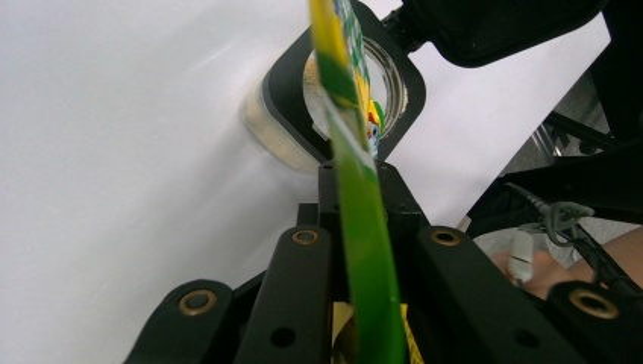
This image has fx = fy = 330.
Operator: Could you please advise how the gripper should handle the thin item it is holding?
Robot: Grip it gently but securely.
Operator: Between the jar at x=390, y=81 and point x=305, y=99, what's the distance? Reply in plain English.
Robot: Roughly 0.052 m in a straight line.
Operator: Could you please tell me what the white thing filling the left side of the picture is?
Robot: A white tabletop or similar surface.
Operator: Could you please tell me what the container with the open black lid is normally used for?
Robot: It is normally used for storing things inside and keeping them covered.
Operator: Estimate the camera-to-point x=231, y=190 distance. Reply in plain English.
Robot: About 0.224 m.
